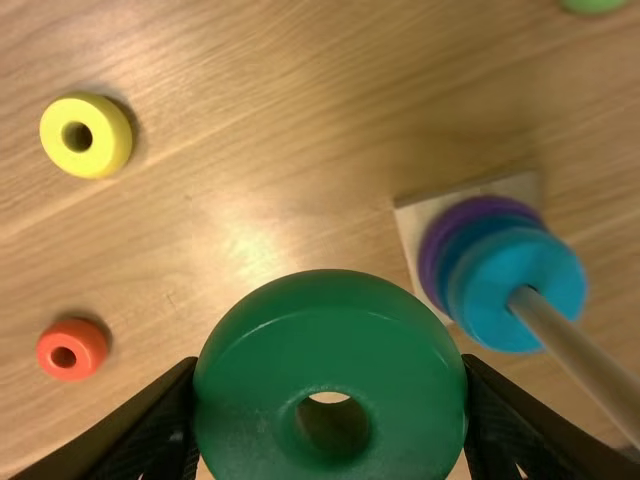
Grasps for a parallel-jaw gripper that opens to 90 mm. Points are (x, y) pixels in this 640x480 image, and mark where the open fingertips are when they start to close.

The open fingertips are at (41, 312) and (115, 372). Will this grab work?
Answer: Yes

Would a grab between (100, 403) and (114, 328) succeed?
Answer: No

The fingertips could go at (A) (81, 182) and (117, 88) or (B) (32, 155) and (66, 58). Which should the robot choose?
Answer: A

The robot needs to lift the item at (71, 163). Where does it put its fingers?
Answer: [[80, 74], [109, 192]]

